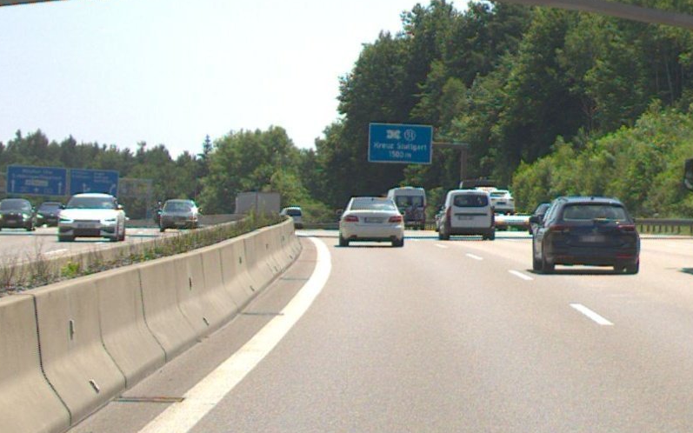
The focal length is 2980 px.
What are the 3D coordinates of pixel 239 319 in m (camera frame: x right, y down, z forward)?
(-1.09, 1.05, 30.73)

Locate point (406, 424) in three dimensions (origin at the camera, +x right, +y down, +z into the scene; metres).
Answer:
(0.38, 1.32, 18.99)

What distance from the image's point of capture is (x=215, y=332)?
92.7ft

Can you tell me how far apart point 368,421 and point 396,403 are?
1.51m

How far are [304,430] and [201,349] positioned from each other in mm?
8179

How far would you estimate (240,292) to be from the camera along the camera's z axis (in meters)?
33.5

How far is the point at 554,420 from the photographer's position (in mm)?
19353

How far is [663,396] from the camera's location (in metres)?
21.7

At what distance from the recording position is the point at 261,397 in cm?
2089

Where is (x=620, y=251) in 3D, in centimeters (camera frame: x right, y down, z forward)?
(490, 62, 5327)

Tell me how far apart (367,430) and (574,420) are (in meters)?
1.60

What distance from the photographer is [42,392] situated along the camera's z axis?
17439 millimetres

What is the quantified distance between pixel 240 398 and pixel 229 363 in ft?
14.4

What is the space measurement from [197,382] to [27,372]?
6036mm

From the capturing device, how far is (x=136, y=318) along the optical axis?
75.2 ft

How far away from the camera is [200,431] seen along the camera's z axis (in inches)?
719

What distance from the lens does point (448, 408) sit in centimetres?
2024
